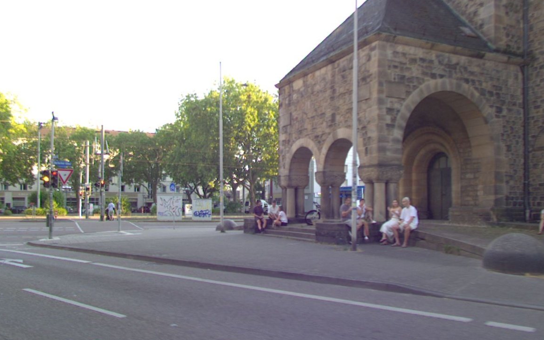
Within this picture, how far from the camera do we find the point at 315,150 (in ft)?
61.8

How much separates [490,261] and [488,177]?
9.05 m

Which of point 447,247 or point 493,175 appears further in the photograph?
point 493,175

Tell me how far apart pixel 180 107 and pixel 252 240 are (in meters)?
65.1

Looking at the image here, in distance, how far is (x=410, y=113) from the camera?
52.7ft

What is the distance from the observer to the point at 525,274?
926 centimetres

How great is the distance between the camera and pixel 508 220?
58.0 feet

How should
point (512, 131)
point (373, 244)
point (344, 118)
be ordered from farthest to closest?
point (512, 131) > point (344, 118) > point (373, 244)

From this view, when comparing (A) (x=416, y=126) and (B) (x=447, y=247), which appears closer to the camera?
(B) (x=447, y=247)

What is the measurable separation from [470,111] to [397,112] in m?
3.89

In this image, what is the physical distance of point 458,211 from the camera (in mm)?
19042

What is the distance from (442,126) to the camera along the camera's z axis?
1975 cm

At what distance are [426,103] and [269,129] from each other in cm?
4822

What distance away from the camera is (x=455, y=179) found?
63.8 feet

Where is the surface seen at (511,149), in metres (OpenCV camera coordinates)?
(9.01, -0.71, 18.21)

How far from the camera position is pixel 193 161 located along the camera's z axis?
69.0 meters

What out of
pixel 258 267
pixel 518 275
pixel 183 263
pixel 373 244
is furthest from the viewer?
pixel 373 244

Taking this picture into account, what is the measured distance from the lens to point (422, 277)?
9.04 m

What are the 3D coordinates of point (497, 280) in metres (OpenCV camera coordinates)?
(4.15, 1.99, 8.77)

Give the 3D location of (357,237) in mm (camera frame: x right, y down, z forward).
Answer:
(2656, 2051, 14633)

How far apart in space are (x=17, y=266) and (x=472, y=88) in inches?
623

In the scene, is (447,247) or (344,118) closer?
(447,247)

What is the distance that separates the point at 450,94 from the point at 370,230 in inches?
244
